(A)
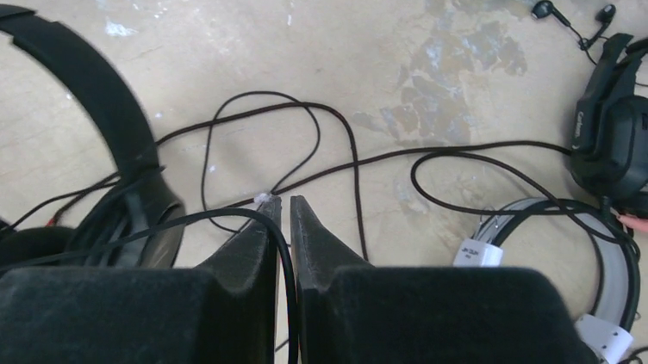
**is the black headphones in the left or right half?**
Right.

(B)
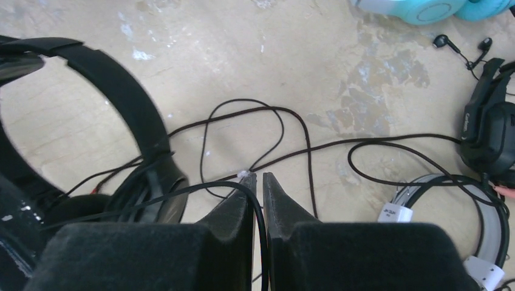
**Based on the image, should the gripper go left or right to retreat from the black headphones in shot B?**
Left.

